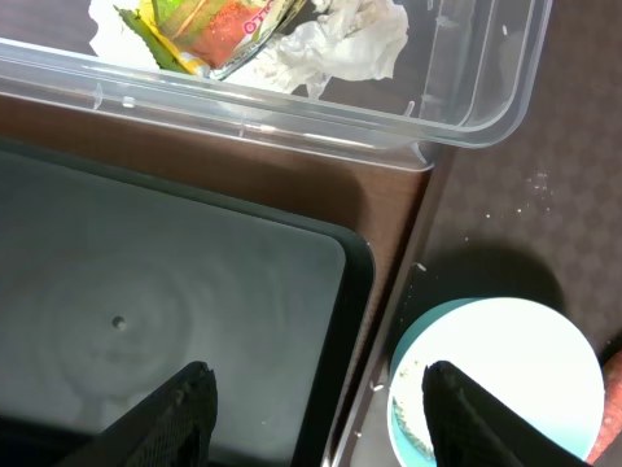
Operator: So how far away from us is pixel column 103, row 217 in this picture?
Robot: 250 mm.
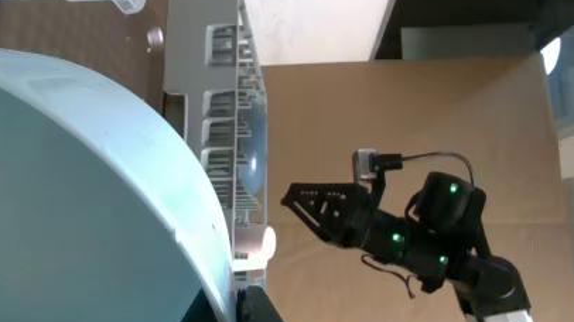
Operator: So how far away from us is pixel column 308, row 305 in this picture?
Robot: 1120 mm.
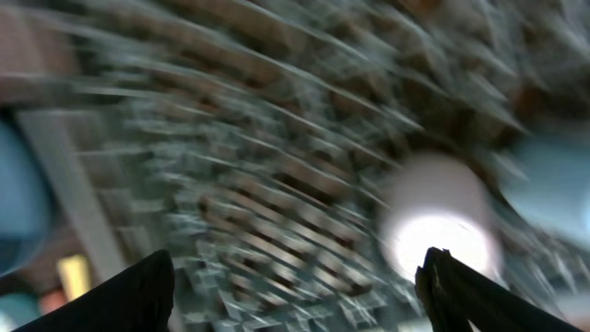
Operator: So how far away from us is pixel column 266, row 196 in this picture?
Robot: 310 mm.
